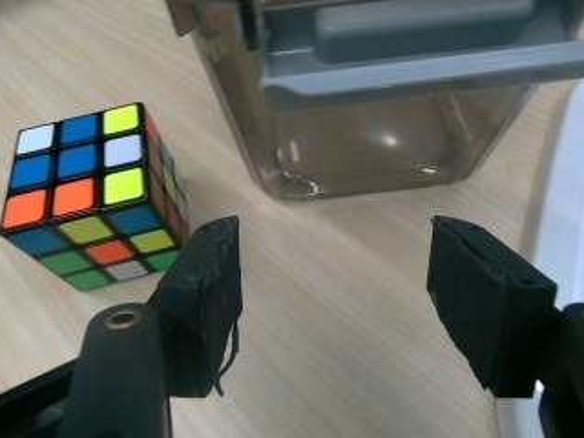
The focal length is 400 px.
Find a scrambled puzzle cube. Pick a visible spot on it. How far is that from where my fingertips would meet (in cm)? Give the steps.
Where the fingertips would meet: pixel (331, 241), depth ≈ 11.2 cm
Scrambled puzzle cube: pixel (95, 198), depth ≈ 14.9 cm
Forward = object depth - fingertip depth = 14.9 - 11.2 = 3.7 cm
Right of the fingertips ≈ -8.6 cm
Down from the fingertips ≈ -1.4 cm
Total distance = sqrt(forward^2 + right^2 + down^2) = sqrt(3.7^2 + (-8.6)^2 + (-1.4)^2) = 9.5 cm
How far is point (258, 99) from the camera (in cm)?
14.2
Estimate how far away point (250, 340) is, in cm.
17.3
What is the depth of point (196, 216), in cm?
21.0
